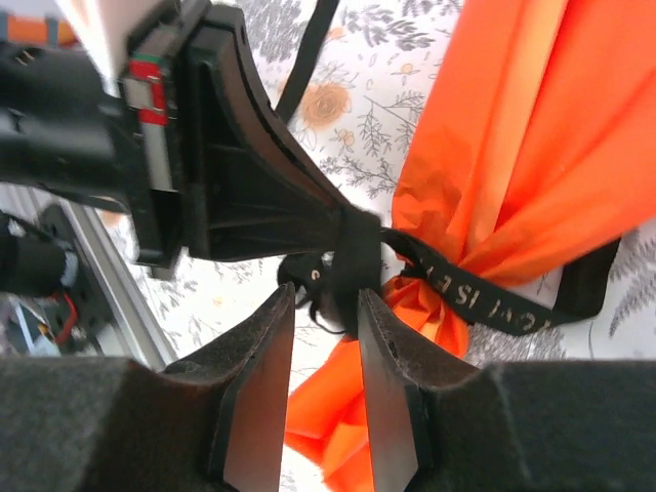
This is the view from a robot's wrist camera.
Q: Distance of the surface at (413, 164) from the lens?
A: 0.271 meters
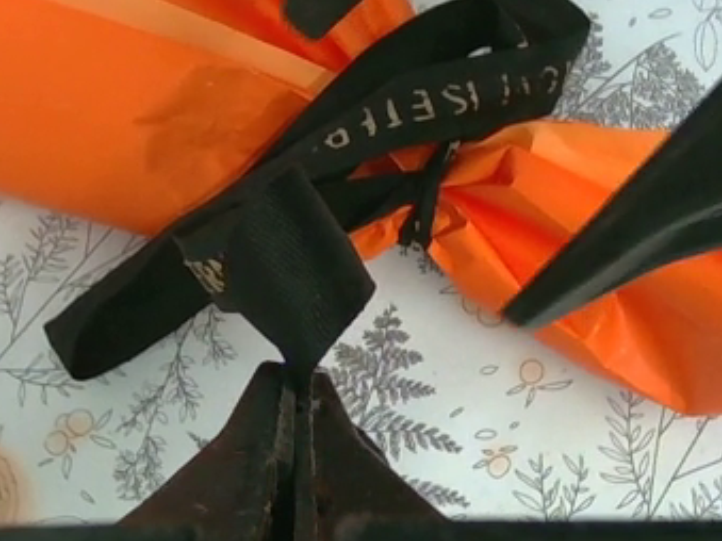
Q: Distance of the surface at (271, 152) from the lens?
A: 0.263 meters
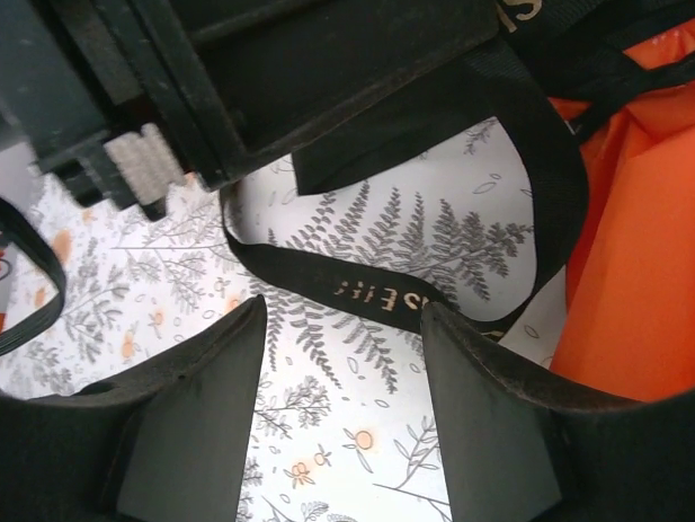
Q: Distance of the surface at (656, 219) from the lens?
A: 0.108 meters
